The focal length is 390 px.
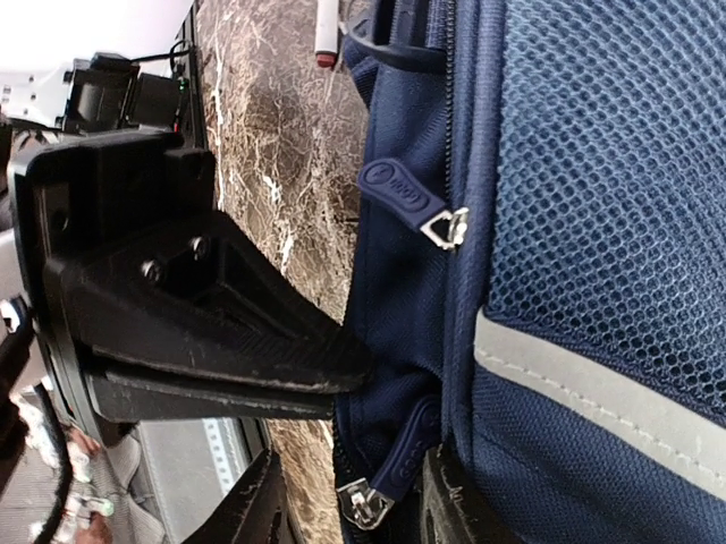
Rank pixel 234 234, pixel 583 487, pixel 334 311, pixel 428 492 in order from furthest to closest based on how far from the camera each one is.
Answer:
1. pixel 334 311
2. pixel 234 234
3. pixel 428 492
4. pixel 583 487

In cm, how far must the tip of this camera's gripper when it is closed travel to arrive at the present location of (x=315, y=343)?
3.5

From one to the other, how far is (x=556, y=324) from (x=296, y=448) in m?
0.220

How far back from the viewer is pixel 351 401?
92 mm

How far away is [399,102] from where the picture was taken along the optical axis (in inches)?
3.93

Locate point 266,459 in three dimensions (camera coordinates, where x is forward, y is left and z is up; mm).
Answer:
(86, 21, -46)

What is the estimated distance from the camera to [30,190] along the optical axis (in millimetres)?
75

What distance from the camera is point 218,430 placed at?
323mm

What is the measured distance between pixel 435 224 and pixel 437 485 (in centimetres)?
5.8

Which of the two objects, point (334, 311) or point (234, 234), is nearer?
point (234, 234)

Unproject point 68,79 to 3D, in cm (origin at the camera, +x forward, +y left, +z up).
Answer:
(28.0, 28.0, 19.0)

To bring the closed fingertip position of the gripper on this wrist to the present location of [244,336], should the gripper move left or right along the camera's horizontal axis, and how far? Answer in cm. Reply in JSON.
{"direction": "left", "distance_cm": 2.6}

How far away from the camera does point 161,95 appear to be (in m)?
0.368

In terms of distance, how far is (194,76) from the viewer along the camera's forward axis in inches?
15.61

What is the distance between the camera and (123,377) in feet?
0.288

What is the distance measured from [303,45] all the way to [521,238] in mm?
240

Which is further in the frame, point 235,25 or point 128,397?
point 235,25

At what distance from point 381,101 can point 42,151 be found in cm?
9.5

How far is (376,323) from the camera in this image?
10.4 centimetres

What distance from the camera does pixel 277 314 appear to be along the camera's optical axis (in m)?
0.112

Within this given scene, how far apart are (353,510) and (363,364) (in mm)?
38

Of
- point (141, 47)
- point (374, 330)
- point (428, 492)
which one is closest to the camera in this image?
point (428, 492)

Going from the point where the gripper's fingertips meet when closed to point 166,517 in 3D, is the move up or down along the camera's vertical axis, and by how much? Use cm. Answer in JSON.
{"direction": "down", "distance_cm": 37.7}

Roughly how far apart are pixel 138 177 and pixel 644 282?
126 millimetres

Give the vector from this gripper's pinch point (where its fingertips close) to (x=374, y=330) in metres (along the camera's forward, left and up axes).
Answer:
(0.010, -0.006, 0.036)

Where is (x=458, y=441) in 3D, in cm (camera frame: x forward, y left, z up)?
(7.7, -2.3, -3.7)

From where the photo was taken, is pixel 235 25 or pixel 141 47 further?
pixel 141 47
